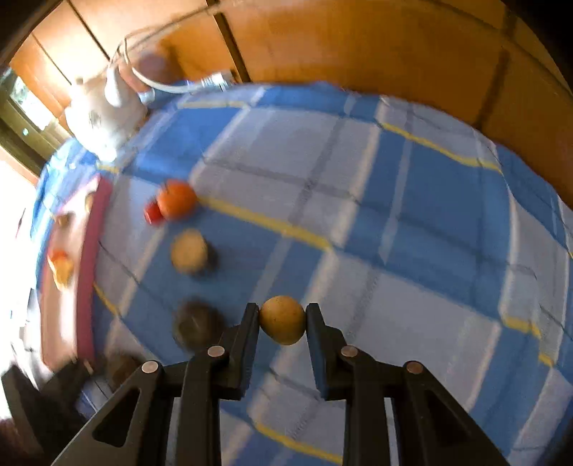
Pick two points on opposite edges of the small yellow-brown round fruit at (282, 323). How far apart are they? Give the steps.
Physical size ~ 2.6 cm
Edges: (282, 295), (282, 345)
Size in the image = 345 - 295 = 50 px
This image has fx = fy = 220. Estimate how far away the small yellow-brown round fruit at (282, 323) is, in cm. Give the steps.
Distance from the camera = focal length * physical size / size in the image = 220 * 2.6 / 50 = 11.4 cm
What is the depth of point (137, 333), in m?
0.178
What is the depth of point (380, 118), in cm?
20.2
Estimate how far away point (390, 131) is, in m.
0.196
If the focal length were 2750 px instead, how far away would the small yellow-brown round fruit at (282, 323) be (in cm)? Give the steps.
Distance from the camera = focal length * physical size / size in the image = 2750 * 2.6 / 50 = 143.0 cm
